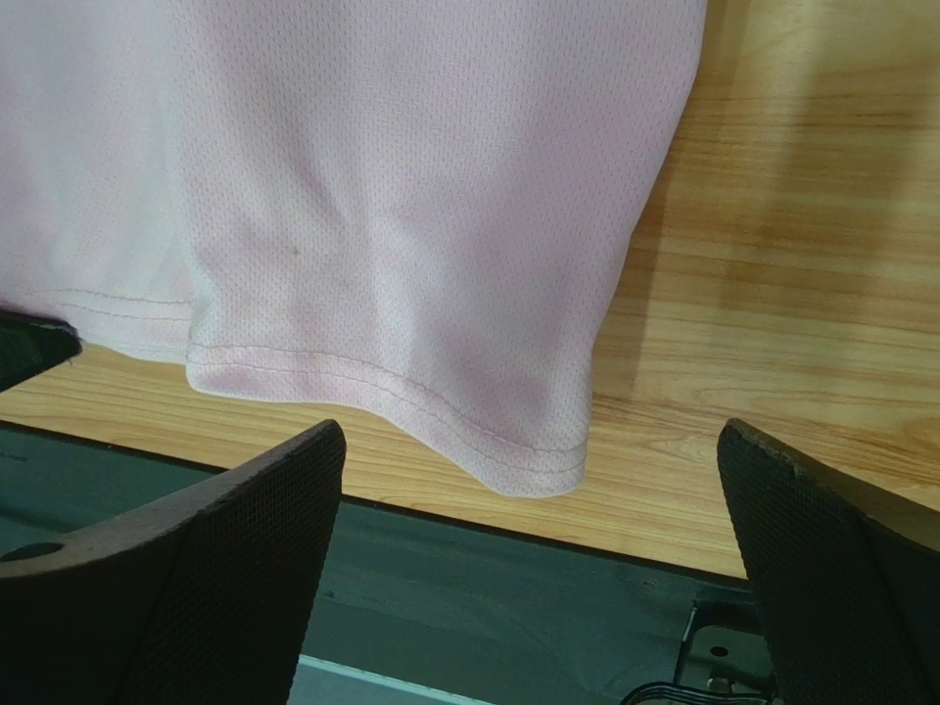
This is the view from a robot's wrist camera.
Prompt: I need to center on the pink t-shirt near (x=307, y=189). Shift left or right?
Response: Left

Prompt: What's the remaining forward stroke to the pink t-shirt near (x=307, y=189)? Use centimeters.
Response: 5.3 centimeters

